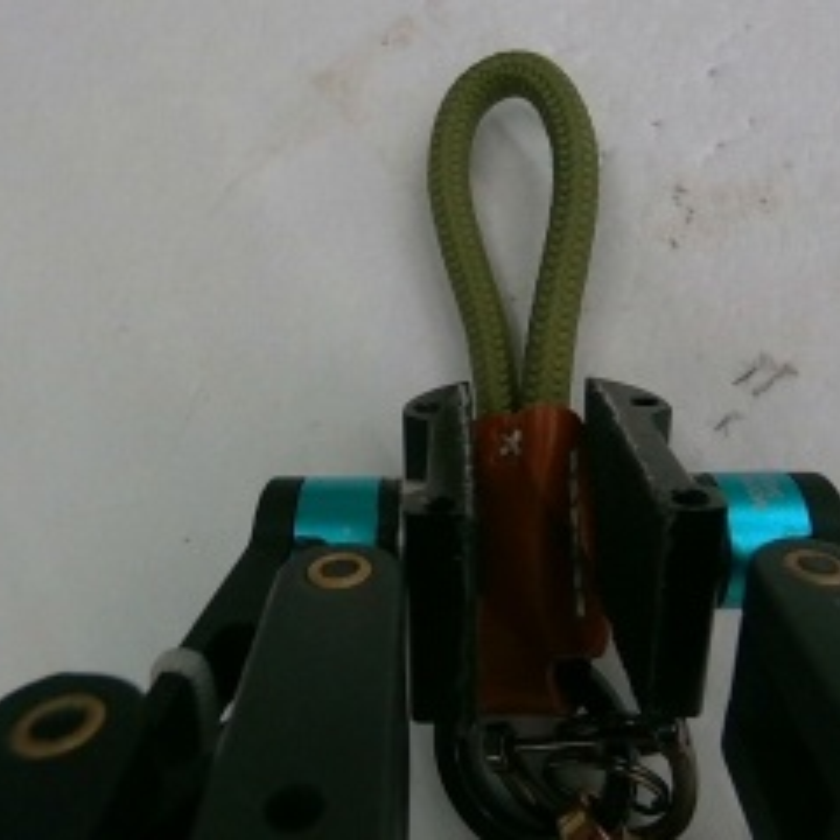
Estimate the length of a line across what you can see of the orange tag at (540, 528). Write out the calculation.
True size ≈ 3.6 cm
Edge pixels: (537, 407), (545, 711)
Size in pixels = sqrt((545 - 537)^2 + (711 - 407)^2) = 304 px
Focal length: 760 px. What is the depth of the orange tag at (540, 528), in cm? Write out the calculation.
Distance = focal length * true size / size in pixels = 760 * 3.6 / 304 = 9.0 cm
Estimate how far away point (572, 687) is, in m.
0.089
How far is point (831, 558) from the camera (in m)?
0.069
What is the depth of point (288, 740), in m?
0.050
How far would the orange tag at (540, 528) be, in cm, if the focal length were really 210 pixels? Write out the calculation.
Distance = focal length * true size / size in pixels = 210 * 3.6 / 304 = 2.5 cm
